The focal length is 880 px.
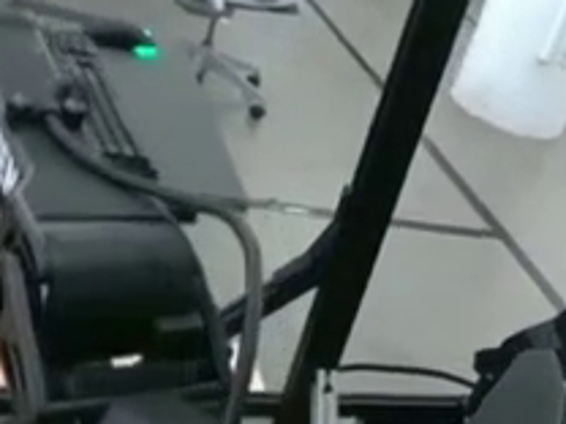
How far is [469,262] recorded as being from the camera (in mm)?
3341

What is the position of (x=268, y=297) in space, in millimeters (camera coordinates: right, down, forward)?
(-10, 79, 833)

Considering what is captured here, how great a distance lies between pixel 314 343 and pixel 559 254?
2.88 metres

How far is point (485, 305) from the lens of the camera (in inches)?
120.67

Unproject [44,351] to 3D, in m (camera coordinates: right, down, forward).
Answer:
(-0.089, 0.055, 0.370)

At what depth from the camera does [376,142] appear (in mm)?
771

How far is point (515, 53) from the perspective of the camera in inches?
173.91

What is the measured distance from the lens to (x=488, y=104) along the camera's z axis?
15.043 ft

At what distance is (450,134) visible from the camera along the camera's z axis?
442.5 cm

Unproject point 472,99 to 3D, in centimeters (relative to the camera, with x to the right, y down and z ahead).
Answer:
(100.8, -60.6, 463.9)

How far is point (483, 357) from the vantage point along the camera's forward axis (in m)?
0.99

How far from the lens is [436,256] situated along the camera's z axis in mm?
3306

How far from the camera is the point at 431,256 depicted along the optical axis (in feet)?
10.81
